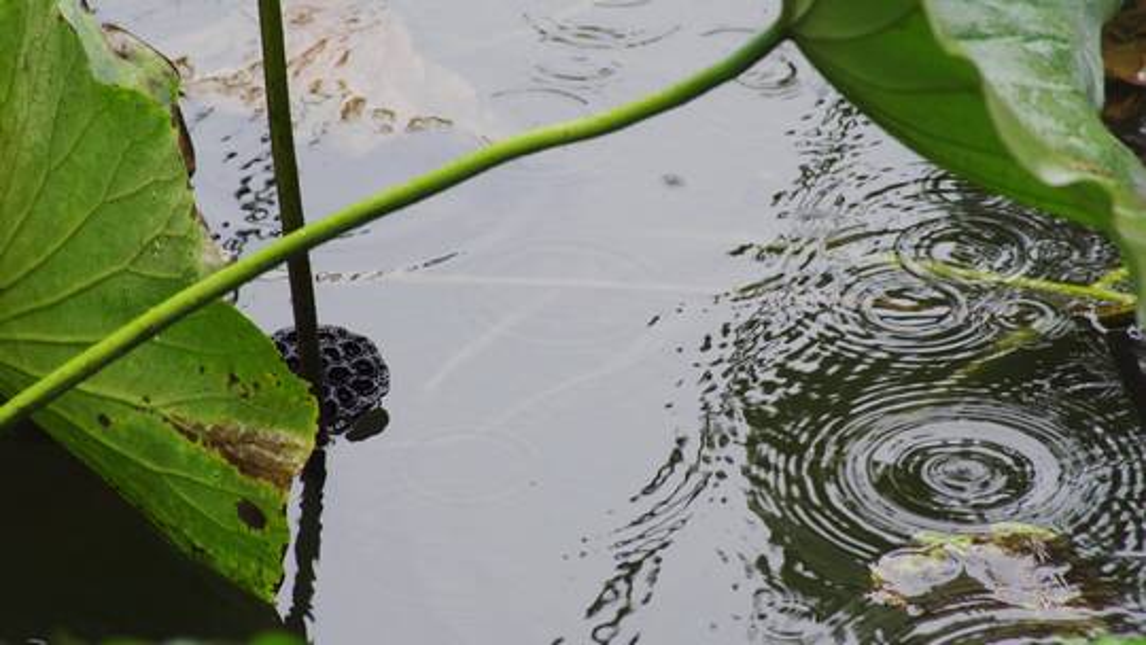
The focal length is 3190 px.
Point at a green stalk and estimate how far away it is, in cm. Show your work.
Position in the image: (1028, 283)
Edges: (917, 264), (1136, 300)
Apparent size = √((1136 - 917)² + (300 - 264)²) = 222 px
True size ≈ 18.0 cm
Distance from the camera = focal length · true size / apparent size = 3190 · 18.0 / 222 = 258.6 cm
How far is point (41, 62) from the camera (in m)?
2.17
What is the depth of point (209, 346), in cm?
217.6
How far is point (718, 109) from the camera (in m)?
2.88
